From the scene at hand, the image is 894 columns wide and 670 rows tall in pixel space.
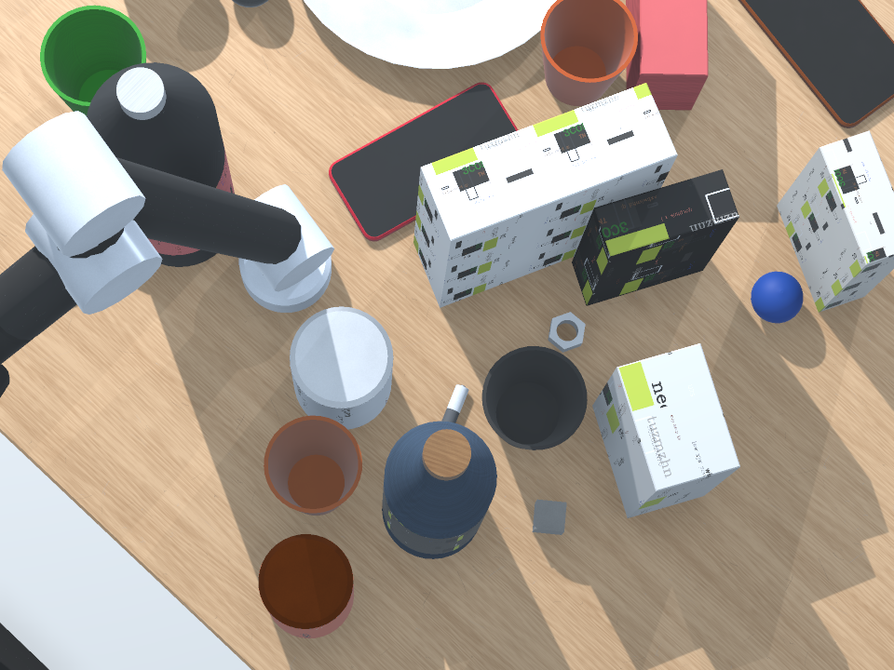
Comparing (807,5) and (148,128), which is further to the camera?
(807,5)

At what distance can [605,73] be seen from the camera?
5.664 feet

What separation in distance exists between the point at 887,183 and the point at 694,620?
35.9 centimetres

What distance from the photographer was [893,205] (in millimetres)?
1546

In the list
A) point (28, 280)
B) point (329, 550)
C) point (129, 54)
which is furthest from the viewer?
point (129, 54)

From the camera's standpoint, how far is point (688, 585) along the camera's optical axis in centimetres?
165.5

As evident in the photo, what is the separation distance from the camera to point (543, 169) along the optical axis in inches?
58.47

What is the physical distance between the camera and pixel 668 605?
1.652m

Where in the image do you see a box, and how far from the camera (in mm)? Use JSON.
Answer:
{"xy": [664, 431], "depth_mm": 1508}

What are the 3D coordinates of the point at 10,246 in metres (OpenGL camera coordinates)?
(-0.335, 0.068, -1.686)

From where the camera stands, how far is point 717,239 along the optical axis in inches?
62.72

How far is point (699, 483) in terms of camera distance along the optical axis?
1.541m

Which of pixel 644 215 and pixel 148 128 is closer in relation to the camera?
pixel 148 128

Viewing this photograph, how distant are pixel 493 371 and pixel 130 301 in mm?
291

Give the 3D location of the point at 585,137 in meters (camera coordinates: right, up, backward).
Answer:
(0.094, 0.134, -1.491)

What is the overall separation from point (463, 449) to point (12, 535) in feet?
3.933

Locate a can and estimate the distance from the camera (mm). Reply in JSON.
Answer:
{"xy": [306, 585], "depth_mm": 1523}

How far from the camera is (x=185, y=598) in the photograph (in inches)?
64.54

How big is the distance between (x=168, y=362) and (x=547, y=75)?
0.364 metres
